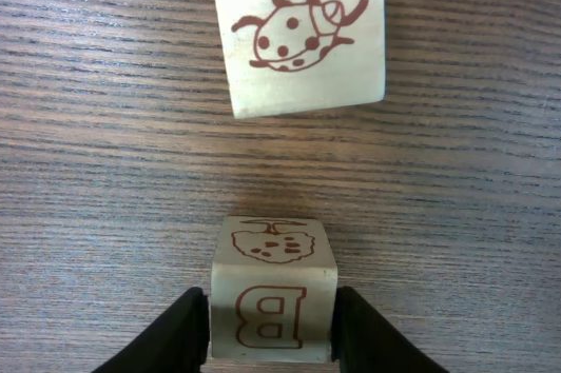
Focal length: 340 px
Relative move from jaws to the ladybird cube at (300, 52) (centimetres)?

0.6 right; 6.6 up; 0.3 back

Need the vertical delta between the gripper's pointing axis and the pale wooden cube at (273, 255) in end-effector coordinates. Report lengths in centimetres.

1.8 up

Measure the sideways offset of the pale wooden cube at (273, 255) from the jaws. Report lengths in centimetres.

0.1 right

